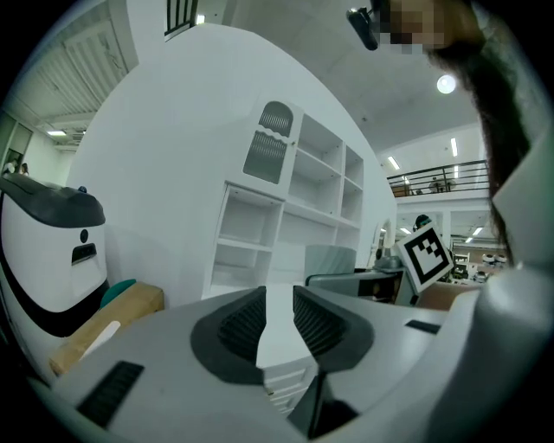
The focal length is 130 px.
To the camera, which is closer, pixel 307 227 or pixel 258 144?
pixel 258 144

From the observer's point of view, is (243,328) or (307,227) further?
(307,227)

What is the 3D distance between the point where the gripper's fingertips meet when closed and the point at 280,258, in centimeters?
79.9

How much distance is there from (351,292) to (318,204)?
2.940 feet

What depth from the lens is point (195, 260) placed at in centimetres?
64.8

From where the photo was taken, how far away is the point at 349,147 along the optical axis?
0.877 meters

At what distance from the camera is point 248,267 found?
0.779m

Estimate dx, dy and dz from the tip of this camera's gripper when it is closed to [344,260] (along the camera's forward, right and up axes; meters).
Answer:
(0.047, 0.079, 0.002)

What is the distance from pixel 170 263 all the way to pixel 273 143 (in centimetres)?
85.4

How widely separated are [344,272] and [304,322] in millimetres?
95

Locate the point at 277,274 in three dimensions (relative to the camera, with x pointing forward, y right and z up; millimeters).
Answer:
(869, -3, -367)

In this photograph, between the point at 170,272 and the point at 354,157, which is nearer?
the point at 170,272

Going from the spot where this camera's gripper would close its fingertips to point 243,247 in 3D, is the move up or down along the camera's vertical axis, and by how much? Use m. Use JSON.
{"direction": "down", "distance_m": 0.058}

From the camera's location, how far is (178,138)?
1.996ft

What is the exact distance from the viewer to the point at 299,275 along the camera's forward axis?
3.111ft

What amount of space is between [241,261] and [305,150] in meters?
0.972

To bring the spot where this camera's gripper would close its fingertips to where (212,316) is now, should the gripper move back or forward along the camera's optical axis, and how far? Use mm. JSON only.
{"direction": "back", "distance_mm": 50}

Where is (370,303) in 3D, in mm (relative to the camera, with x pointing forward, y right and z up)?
(66, 60, -53)

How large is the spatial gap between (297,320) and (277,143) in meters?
0.706

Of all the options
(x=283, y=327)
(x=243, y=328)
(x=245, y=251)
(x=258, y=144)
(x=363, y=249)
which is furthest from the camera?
(x=363, y=249)

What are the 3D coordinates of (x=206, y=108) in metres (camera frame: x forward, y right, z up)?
(0.663, -0.492, 0.783)

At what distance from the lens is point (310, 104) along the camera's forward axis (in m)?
1.018

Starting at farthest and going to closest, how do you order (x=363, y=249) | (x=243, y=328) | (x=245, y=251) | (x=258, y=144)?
1. (x=363, y=249)
2. (x=245, y=251)
3. (x=258, y=144)
4. (x=243, y=328)

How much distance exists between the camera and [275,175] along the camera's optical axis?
60.0 centimetres

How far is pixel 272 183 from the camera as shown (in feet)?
1.938

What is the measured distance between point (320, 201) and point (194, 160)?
89.3 centimetres

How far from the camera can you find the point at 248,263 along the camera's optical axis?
78.3 cm
